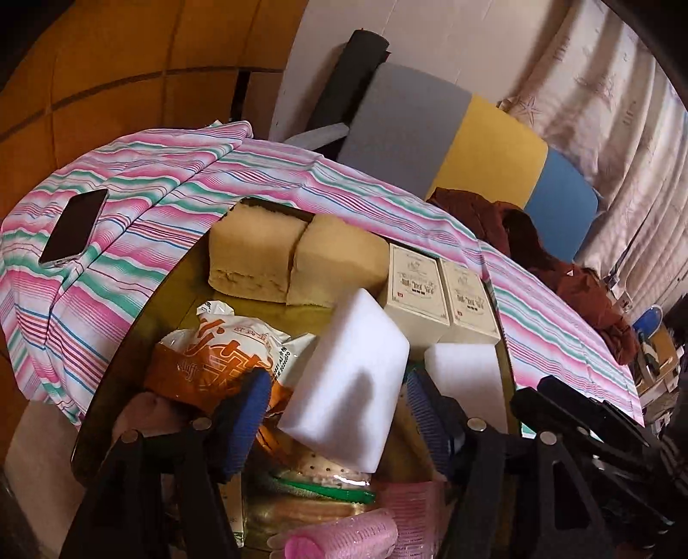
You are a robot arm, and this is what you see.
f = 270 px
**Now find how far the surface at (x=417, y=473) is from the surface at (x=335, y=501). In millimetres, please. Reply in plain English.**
About 65 mm.

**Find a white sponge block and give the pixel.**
(x=348, y=379)

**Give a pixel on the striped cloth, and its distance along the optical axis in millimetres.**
(x=172, y=181), 295 mm

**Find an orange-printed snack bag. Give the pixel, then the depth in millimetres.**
(x=224, y=353), 123 mm

